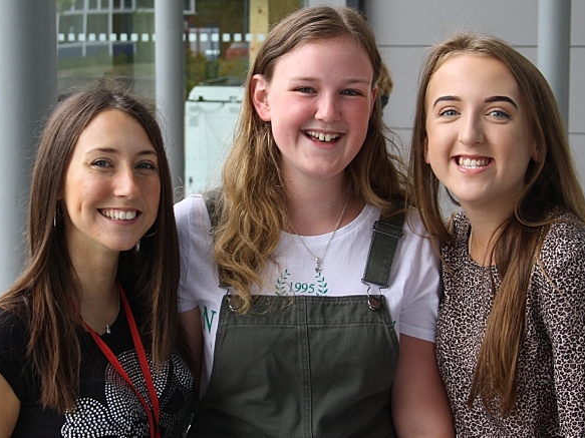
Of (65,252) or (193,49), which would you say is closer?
(65,252)

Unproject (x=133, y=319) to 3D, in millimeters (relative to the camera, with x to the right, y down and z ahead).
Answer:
(-421, 266, 2194)

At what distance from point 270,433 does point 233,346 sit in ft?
0.82

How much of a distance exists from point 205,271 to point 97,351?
0.41 m

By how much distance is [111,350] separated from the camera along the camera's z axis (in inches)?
81.6

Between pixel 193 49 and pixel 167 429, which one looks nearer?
pixel 167 429

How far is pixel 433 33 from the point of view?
27.3 ft

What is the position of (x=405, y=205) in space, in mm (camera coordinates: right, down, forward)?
(333, -38, 2431)

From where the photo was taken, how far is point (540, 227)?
2035 millimetres

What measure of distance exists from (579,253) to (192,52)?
313 inches

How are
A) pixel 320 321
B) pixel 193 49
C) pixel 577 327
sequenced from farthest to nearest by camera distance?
pixel 193 49 > pixel 320 321 > pixel 577 327

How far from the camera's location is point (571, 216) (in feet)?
6.76

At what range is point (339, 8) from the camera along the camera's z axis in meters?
2.43

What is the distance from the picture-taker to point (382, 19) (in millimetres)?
8437

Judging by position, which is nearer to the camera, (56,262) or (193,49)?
(56,262)

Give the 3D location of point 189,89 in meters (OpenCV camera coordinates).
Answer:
(-1.18, -1.48, 9.45)

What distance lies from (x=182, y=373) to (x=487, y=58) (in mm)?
1152

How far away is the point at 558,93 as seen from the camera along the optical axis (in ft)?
19.0

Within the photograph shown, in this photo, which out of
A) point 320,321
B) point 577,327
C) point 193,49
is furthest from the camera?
point 193,49

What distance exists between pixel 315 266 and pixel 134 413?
63 cm

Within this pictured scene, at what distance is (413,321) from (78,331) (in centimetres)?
90

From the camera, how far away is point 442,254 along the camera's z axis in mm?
2322

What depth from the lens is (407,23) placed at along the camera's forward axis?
27.5 feet
